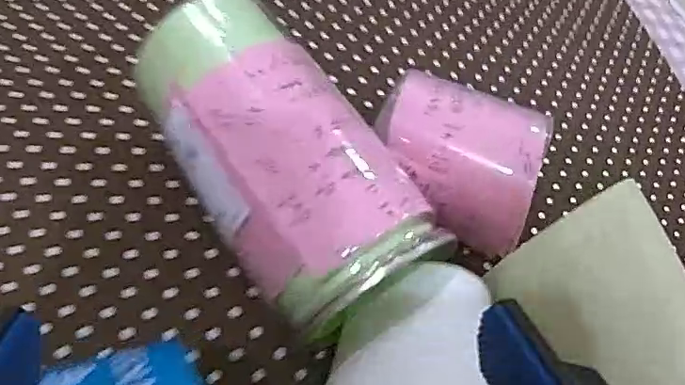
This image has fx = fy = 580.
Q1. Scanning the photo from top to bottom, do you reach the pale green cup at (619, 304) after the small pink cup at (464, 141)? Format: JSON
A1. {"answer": "yes"}

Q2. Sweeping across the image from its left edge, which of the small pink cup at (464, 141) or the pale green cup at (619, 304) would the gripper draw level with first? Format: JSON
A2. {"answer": "the small pink cup"}

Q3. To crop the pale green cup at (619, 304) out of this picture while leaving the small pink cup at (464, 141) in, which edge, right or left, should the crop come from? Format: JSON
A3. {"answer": "right"}

